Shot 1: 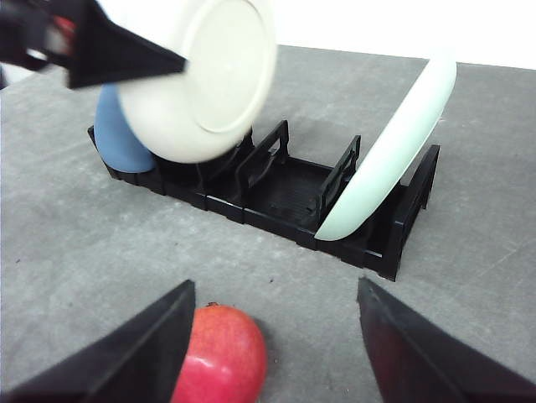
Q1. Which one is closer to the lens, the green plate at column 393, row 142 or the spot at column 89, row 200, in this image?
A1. the green plate at column 393, row 142

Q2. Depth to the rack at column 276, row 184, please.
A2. 46 centimeters

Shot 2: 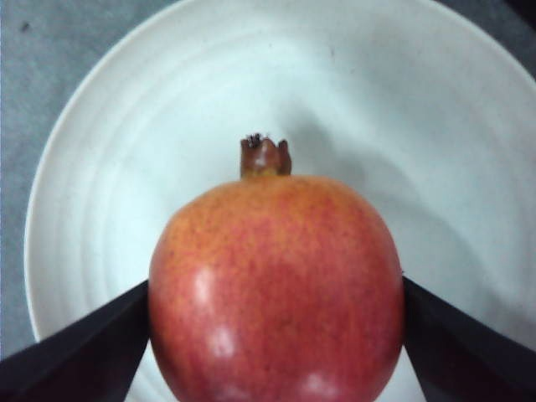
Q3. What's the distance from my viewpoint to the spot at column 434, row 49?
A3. 14 centimeters

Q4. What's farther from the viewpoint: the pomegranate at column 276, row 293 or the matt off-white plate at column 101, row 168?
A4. the matt off-white plate

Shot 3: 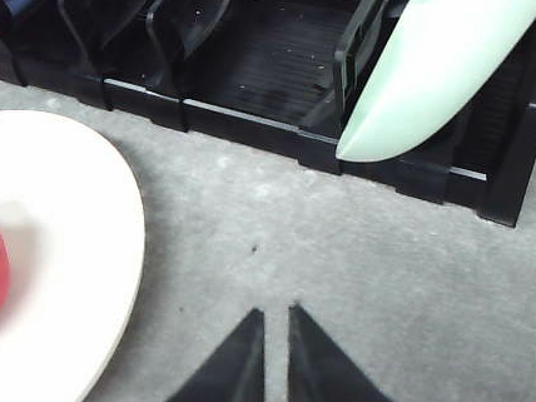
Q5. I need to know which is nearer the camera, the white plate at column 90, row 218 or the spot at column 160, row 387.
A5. the spot at column 160, row 387

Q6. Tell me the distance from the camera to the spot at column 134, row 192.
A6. 28 centimeters

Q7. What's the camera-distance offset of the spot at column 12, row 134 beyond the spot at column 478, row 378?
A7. 10 centimeters

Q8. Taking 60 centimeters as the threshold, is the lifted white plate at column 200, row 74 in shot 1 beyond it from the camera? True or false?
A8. false

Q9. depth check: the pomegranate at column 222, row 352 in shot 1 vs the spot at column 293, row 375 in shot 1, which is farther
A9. the spot at column 293, row 375 in shot 1

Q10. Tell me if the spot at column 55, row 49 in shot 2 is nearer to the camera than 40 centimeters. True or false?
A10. true

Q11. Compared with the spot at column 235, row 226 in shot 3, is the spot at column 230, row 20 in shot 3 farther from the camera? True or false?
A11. true

